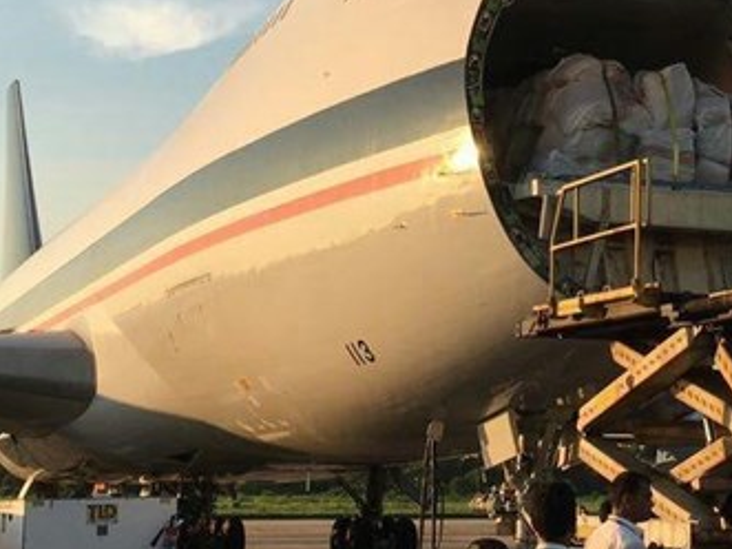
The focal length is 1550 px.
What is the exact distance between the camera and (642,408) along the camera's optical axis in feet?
36.7

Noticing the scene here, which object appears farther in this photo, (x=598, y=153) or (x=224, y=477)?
(x=224, y=477)

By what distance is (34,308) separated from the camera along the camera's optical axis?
73.1 ft

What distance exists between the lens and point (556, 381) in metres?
11.3

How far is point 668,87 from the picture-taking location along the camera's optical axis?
35.6 ft

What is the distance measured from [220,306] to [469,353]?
12.4ft

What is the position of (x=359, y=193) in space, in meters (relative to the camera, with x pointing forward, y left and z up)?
(11.33, 0.05, 0.59)

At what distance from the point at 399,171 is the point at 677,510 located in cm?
295

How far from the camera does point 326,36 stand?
1267 cm

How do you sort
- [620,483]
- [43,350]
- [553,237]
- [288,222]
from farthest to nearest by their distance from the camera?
[43,350]
[288,222]
[553,237]
[620,483]

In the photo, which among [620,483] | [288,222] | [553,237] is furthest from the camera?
[288,222]

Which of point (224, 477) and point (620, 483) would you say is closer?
point (620, 483)

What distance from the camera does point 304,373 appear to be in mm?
12778

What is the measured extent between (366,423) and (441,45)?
11.5 feet

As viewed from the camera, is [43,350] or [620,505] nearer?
[620,505]

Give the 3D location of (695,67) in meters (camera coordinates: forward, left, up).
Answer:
(11.91, -2.56, 1.60)

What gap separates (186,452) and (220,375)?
9.71ft

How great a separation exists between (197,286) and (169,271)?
3.28 ft

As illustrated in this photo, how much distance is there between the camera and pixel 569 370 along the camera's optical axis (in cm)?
1115

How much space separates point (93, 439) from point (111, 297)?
83.0 inches

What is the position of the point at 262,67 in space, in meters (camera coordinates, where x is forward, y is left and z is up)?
(14.07, 0.95, 1.89)

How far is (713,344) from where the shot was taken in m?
9.63

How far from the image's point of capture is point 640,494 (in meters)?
7.20
